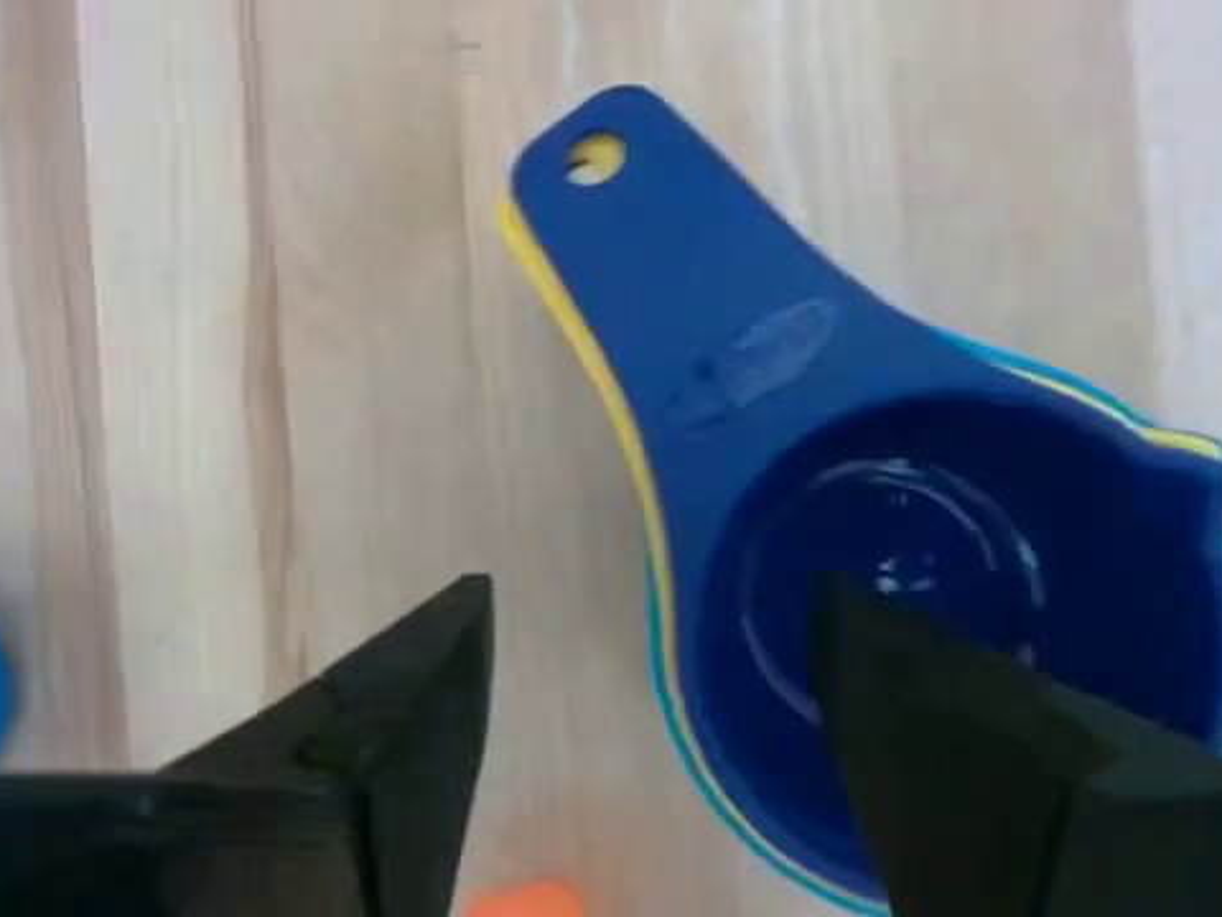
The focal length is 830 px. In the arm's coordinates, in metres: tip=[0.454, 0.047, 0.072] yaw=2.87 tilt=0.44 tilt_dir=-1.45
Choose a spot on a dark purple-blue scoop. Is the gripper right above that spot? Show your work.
Dark purple-blue scoop: pixel (869, 482)
Where the gripper would land: (673, 563)
Gap right in the image ≈ 0.036 m
Gap up in the image ≈ 0.016 m
Image right, in the arm's axes = (cos(yaw), sin(yaw)) = (cos(2.87), sin(2.87)) = (-0.963, 0.268)
Image up, in the arm's axes = (-sin(yaw), cos(yaw)) = (-0.268, -0.963)
Move = gap right · image right + gap up · image up = 0.036 · (-0.963, 0.268) + 0.016 · (-0.268, -0.963) = (-0.039, -0.006) m
New position = tip + move = (0.454, 0.047) + (-0.039, -0.006) = (0.415, 0.041) m
Distance to move = √((-0.039)² + (-0.006)²) = 0.039 m
Lined up (within 0.02 m)? 0.039 ≥ 0.02, so no
